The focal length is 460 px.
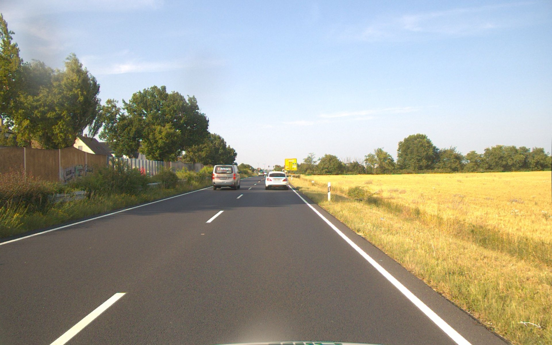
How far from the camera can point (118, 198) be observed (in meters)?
18.0

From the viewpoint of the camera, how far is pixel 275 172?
3645 centimetres

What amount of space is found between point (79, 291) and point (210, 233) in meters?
5.72

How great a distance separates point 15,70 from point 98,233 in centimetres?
2913

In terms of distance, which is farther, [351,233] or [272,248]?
[351,233]

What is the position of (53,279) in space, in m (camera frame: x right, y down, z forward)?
(-3.23, 1.49, 6.60)

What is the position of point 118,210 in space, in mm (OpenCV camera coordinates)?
(-6303, 1512, 17995)

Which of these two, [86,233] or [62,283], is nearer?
[62,283]

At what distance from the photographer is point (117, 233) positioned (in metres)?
11.3

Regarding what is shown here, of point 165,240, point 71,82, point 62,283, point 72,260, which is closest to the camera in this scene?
point 62,283

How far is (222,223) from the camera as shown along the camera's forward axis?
532 inches

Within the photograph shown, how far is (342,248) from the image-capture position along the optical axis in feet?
30.7

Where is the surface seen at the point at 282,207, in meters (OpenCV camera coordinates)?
(0.08, 1.55, 19.99)

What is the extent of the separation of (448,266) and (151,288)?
14.8 ft

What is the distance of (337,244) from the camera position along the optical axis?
32.4 ft

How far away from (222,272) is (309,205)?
14156 millimetres

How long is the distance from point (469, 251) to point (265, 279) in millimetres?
4812

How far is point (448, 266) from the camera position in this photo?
7.03 m

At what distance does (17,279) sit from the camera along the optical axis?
21.5 ft

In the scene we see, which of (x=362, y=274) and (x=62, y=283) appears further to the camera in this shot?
(x=362, y=274)

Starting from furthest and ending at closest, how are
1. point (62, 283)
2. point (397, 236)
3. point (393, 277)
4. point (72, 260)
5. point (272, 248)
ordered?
point (397, 236) → point (272, 248) → point (72, 260) → point (393, 277) → point (62, 283)

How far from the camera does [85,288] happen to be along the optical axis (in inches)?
239

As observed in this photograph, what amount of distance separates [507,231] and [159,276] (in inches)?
448
